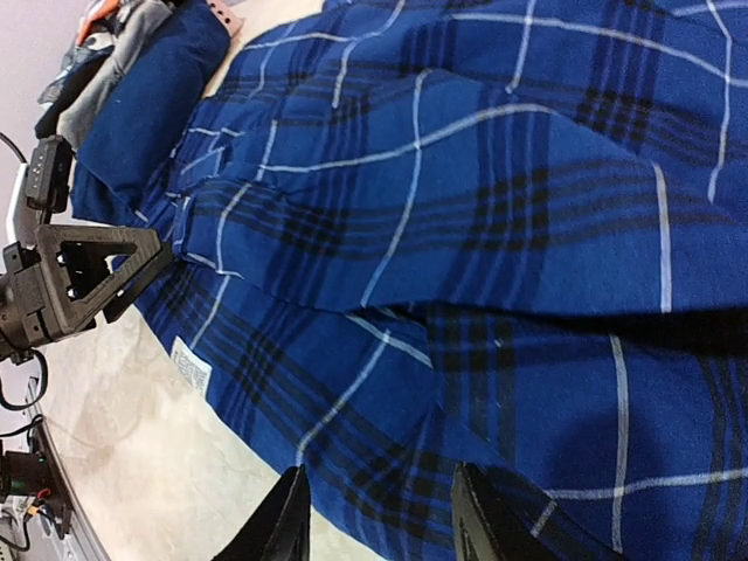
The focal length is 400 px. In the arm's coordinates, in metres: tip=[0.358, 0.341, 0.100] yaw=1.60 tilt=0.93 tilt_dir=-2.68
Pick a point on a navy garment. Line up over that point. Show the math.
Navy garment: pixel (452, 221)
Spot straight below the gripper: (433, 470)
Offset right in the picture ≈ 0.008 m
Offset up in the picture ≈ 0.102 m
Picture right, in the arm's axes = (cos(yaw), sin(yaw)) = (cos(1.60), sin(1.60)) = (-0.029, 1.000)
Picture up, in the arm's axes = (-sin(yaw), cos(yaw)) = (-1.000, -0.029)
Move = offset right * picture right + offset up * picture up = 0.008 * (-0.029, 1.000) + 0.102 * (-1.000, -0.029) = (-0.102, 0.005) m
Goal = tip + move = (0.358, 0.341) + (-0.102, 0.005) = (0.256, 0.346) m
Length of the move = sqrt((-0.102)^2 + 0.005^2) = 0.102 m
Lined up before moving (within 0.02 m)? 0.102 >= 0.02, so no
